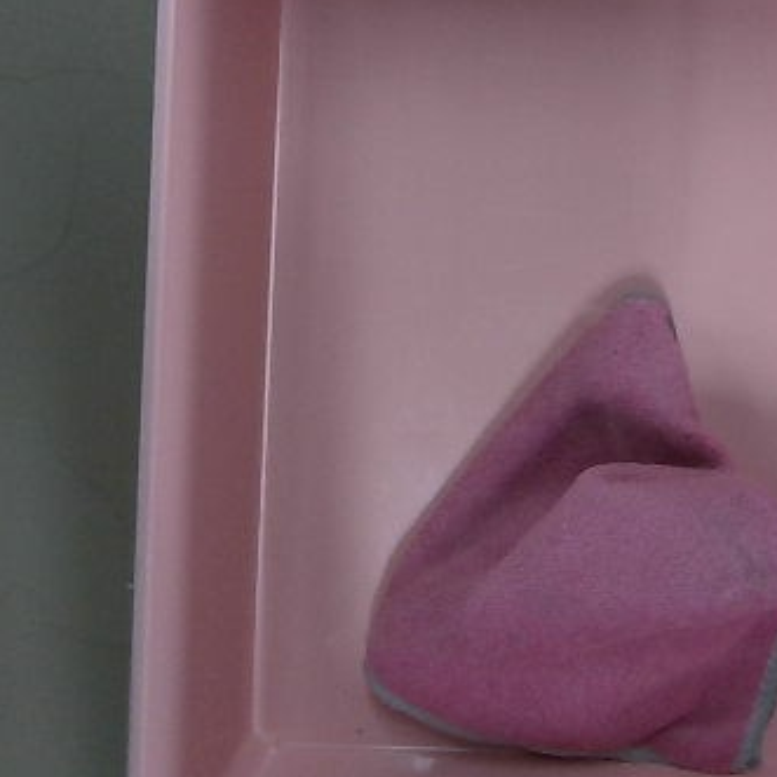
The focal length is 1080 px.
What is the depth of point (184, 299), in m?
0.290
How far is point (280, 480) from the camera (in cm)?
37.5
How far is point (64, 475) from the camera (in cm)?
37.5
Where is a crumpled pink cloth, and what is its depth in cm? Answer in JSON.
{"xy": [623, 611], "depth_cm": 32.2}
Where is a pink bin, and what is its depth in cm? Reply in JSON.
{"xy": [210, 261], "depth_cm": 30.9}
